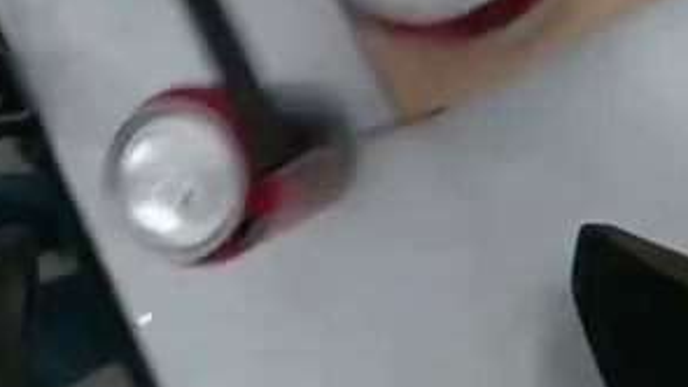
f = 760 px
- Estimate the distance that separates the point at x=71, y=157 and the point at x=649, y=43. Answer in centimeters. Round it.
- 29 centimeters.
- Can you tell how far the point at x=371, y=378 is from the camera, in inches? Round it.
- 15 inches.
